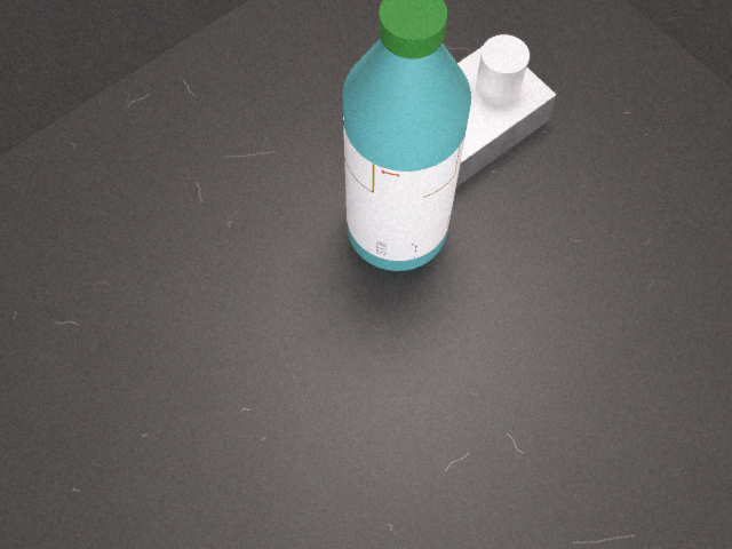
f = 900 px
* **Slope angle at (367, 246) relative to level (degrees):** 90
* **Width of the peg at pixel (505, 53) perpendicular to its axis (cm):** 3.0
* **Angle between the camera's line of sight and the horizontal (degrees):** 65
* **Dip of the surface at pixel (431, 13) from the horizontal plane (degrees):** 0
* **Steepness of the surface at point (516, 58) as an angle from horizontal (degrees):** 0
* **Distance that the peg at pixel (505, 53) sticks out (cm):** 3.3
